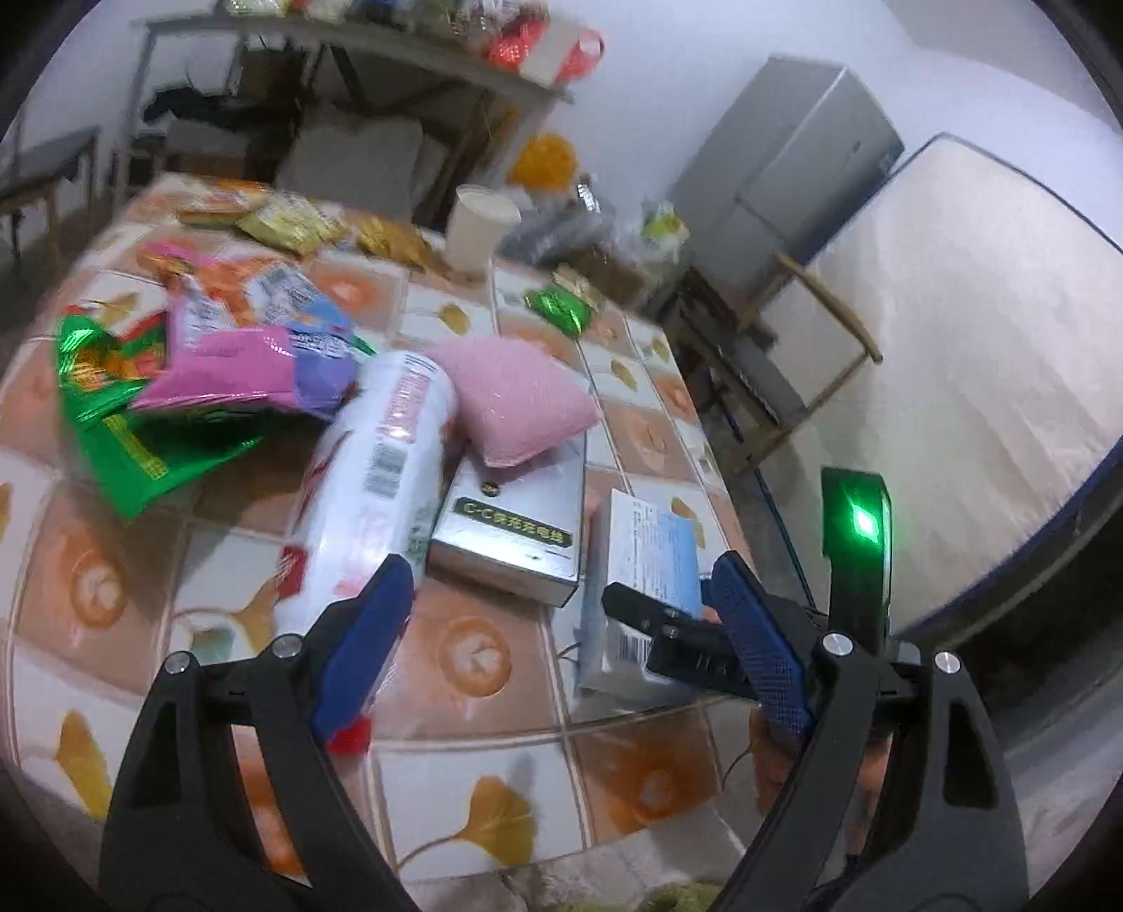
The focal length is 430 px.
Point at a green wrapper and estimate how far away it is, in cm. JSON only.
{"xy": [555, 305], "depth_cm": 47.5}
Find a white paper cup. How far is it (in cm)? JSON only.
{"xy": [485, 217], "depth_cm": 39.1}
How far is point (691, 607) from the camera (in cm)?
25.1
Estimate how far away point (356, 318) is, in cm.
31.7
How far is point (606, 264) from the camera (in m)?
1.496
